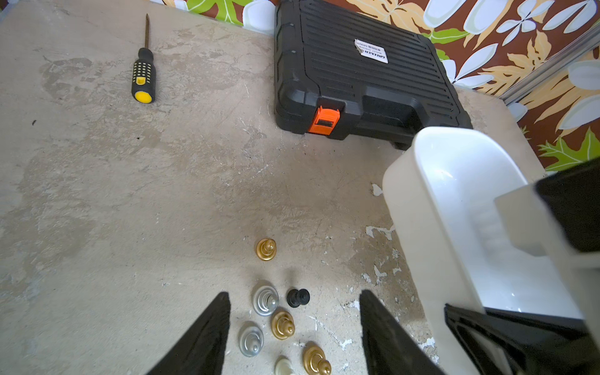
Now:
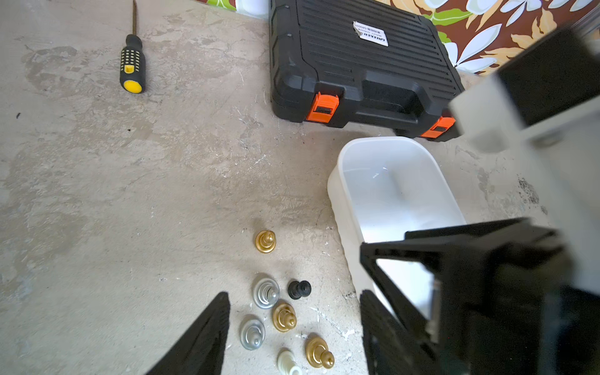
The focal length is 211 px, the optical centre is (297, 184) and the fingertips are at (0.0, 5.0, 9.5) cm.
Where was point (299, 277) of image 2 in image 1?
[298, 285]
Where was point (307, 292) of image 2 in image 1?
[305, 301]
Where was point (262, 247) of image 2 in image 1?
[262, 255]
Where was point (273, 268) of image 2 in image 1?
[273, 276]
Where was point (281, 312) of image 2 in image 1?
[279, 320]
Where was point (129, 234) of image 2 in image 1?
[135, 239]
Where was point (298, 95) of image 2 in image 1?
[301, 109]
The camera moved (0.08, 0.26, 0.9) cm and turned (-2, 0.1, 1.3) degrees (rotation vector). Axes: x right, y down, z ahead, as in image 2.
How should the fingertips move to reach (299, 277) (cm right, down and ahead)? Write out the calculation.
Match in image 1: (298, 285)
Lens distortion: small
Without the rotation = (298, 285) rotated by (2, -0.1, -1.3) degrees = (300, 276)
Disparity in x = 300 − 299 = 1 px, too small to triangulate
Depth by eye ≈ 25.6 cm
Right of the camera ≈ 0.2 cm
Down from the camera ≈ 10.7 cm
Offset = (right, down, depth) − fingertips = (0.2, 10.7, 25.6) − (0.0, 5.0, 9.5) = (0.2, 5.7, 16.1) cm
Between the fingers? no
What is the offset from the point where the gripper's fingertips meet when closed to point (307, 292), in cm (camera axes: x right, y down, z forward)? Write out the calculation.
Match in image 1: (305, 301)
Lens distortion: small
Without the rotation = (305, 301) rotated by (2, -0.1, -1.3) degrees = (307, 291)
Disparity in y = 291 − 292 = -1 px, too small to triangulate
Depth by eye ≈ 23.3 cm
Right of the camera ≈ 1.0 cm
Down from the camera ≈ 11.3 cm
Offset = (right, down, depth) − fingertips = (1.0, 11.3, 23.3) − (0.0, 5.0, 9.5) = (1.0, 6.3, 13.8) cm
Between the fingers? no
